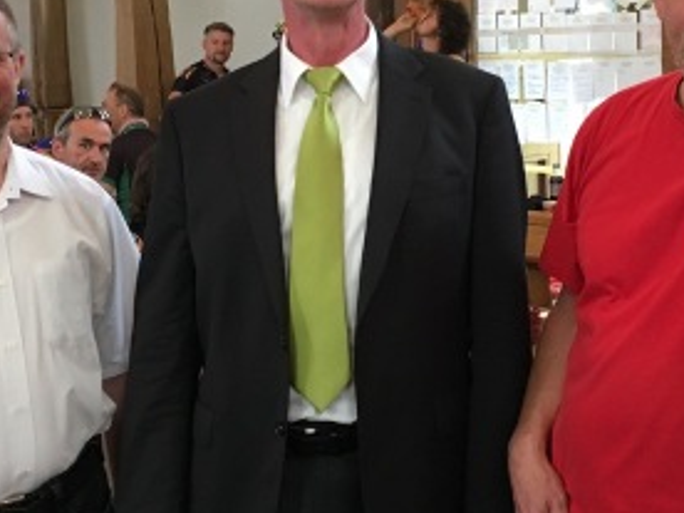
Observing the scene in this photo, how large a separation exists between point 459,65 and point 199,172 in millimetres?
439

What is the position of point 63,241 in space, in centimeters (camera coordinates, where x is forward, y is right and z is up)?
(207, -47, 3)

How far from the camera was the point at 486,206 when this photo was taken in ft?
6.08

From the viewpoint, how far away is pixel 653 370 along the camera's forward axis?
1573 mm

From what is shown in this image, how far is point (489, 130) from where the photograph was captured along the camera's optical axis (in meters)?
1.88

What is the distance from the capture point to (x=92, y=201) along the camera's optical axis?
2155mm

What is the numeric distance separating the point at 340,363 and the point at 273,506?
0.23 m

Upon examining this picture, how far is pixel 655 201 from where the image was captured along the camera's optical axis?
5.25 feet

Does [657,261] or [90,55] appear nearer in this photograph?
[657,261]

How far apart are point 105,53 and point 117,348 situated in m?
10.4

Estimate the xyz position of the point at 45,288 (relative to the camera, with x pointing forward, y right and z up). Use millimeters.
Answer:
(2042, -484, -50)

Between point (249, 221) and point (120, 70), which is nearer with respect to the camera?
point (249, 221)

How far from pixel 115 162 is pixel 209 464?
4189 millimetres

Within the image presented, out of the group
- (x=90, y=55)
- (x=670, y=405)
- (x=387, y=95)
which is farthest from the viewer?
(x=90, y=55)

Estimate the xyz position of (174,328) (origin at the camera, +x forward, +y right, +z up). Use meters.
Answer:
(1.89, -0.25, -0.11)

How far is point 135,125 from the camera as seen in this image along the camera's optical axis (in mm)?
6015

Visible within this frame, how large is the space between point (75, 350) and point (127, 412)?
0.22 metres

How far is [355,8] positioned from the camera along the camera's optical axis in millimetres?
1851

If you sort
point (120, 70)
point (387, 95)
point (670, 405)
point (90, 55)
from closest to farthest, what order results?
point (670, 405)
point (387, 95)
point (120, 70)
point (90, 55)

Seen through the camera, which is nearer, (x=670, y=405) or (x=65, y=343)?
(x=670, y=405)

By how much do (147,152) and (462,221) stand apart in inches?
154

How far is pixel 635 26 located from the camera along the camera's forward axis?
668 centimetres

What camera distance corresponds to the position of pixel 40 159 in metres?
2.15
